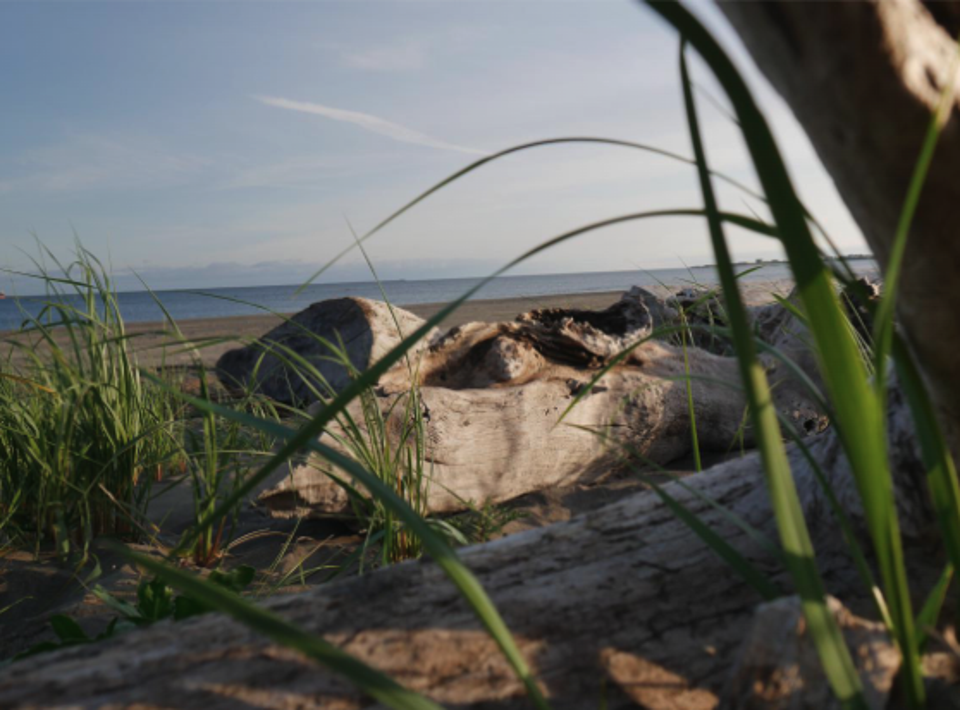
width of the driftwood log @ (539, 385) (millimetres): 459
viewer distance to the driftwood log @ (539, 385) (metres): 2.508
